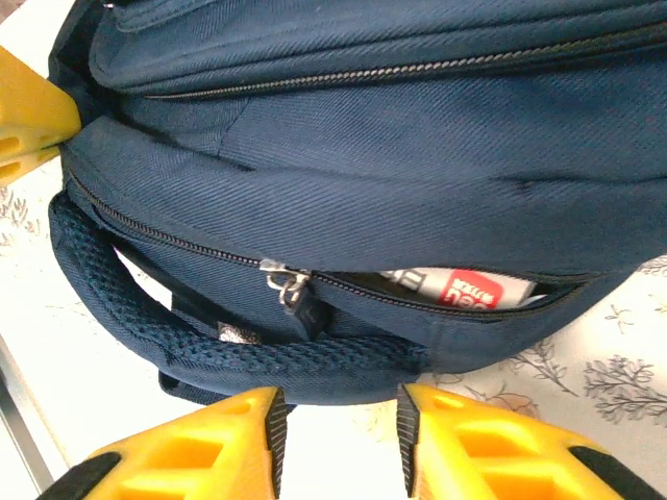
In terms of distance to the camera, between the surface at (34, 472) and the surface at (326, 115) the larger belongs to the surface at (34, 472).
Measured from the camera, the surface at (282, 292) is 4.4 inches away.
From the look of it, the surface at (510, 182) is 3.0 inches from the camera.
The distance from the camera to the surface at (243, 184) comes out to 3.8 inches.
